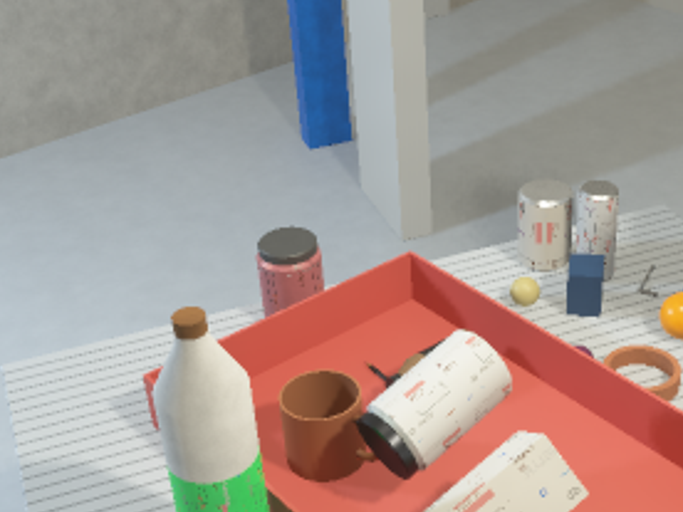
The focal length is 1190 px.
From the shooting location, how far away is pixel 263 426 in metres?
1.397

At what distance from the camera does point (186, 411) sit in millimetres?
1054

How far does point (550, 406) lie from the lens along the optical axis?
4.548 ft

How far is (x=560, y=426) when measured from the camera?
1.354 m

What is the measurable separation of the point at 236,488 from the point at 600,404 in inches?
18.47

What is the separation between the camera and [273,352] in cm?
148.6

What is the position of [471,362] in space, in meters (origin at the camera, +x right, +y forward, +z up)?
(0.134, 1.219, -0.110)

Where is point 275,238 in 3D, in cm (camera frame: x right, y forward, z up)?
(-8.4, 154.5, 2.2)

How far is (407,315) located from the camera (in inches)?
61.90

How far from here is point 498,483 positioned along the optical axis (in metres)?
1.094

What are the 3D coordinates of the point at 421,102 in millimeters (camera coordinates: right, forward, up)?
(200, 2964, 378)

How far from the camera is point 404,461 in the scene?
118.8cm

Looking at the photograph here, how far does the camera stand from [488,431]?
4.451 ft
